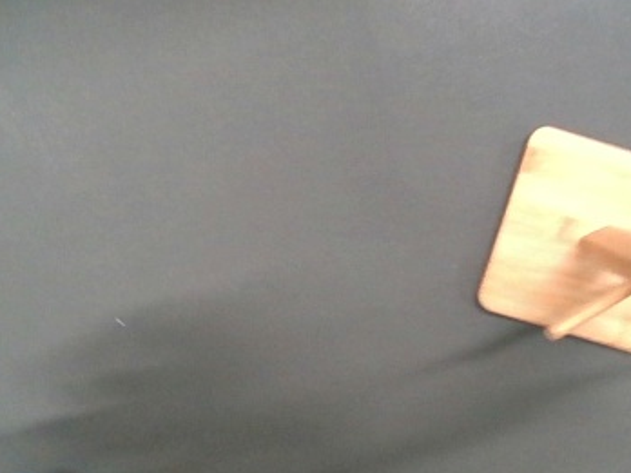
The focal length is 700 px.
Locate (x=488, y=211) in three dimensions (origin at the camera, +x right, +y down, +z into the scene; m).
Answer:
(0.147, -0.021, 0.590)

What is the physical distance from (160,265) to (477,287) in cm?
27.4

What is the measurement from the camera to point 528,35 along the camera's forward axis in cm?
57.2

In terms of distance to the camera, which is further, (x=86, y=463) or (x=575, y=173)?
(x=86, y=463)

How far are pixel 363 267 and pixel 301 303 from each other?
0.204 ft

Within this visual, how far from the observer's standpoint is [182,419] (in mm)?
629

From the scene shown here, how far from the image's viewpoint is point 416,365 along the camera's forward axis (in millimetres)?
609

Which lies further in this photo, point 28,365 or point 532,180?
point 28,365

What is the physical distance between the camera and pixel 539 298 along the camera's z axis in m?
0.585

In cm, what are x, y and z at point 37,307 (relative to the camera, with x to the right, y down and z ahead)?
(-24.3, 6.3, 62.5)

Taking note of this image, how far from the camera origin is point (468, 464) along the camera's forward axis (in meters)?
0.616

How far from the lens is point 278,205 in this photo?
60.1 centimetres

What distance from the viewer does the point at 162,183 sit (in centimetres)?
60.6

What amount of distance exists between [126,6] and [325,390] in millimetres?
366

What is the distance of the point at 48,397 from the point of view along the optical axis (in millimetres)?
634

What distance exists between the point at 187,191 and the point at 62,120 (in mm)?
120

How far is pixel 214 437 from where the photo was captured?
0.629m

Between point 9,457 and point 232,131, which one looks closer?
point 232,131

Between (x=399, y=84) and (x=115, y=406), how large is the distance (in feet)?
1.236

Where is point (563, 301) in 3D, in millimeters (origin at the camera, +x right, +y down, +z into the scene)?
(210, 56, 583)

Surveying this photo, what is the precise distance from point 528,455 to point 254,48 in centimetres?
42.7
